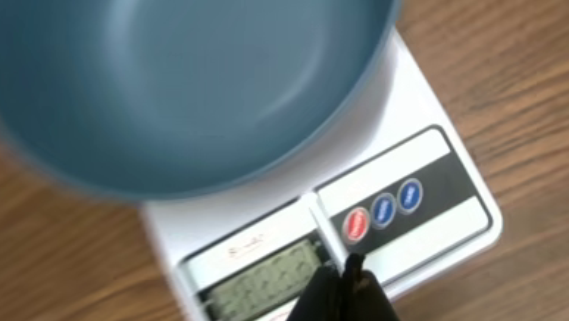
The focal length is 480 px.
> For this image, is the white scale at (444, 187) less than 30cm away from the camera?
yes
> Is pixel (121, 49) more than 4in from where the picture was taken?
yes
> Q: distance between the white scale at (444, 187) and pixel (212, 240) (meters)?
0.113m
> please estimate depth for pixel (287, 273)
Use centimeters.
23.3cm
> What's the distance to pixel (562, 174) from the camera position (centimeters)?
22.4cm
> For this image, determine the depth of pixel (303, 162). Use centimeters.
23.1cm
